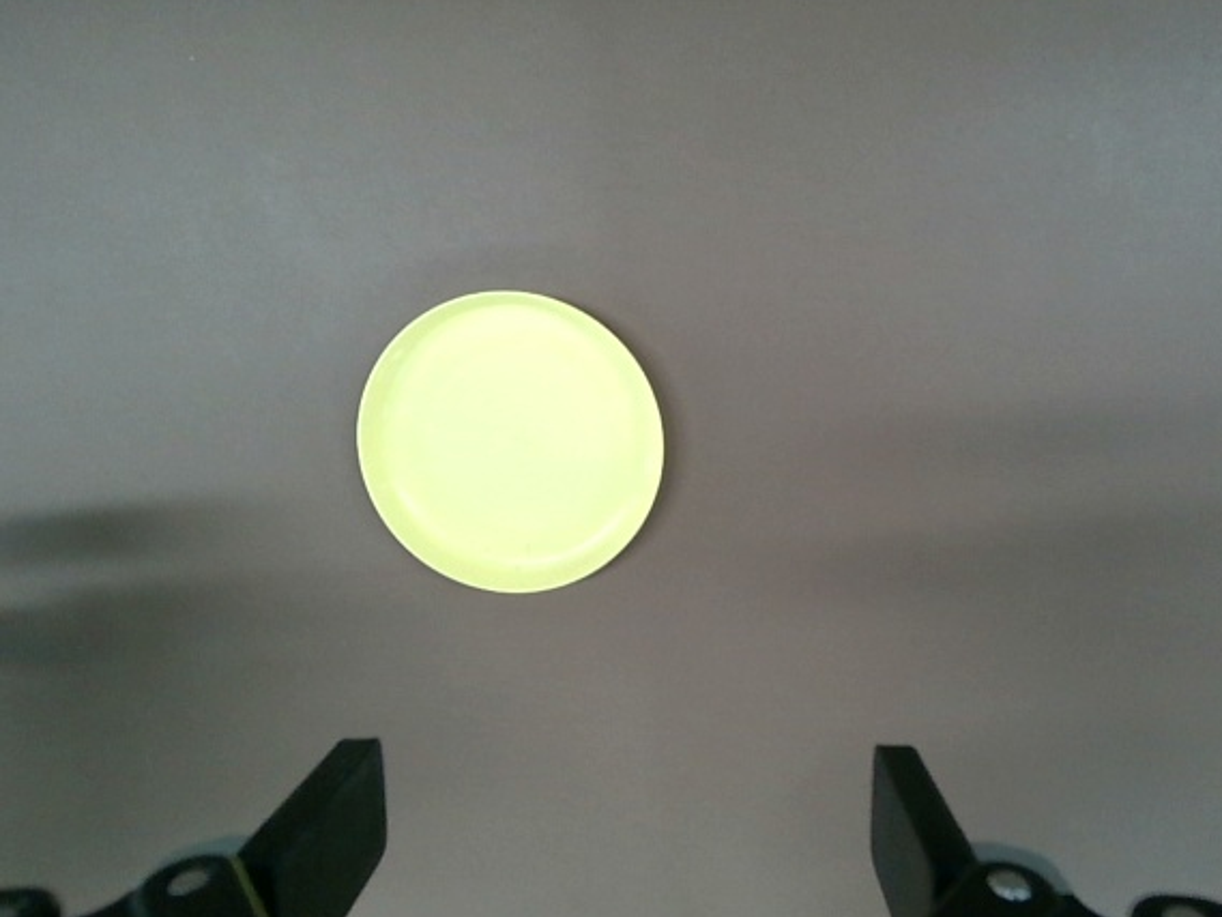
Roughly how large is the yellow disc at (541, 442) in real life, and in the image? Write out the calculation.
Actual span ≈ 19.0 cm
Edges: (357, 442), (662, 442)
Span in pixels = 662 - 357 = 305 px
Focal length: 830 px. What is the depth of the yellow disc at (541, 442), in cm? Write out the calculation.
Depth = focal length * actual span / span in pixels = 830 * 19.0 / 305 = 51.7 cm
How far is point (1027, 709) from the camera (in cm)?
54.1
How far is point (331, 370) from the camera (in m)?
0.520
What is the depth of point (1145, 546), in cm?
52.5
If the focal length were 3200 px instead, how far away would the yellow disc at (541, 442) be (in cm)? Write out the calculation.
Depth = focal length * actual span / span in pixels = 3200 * 19.0 / 305 = 199.3 cm
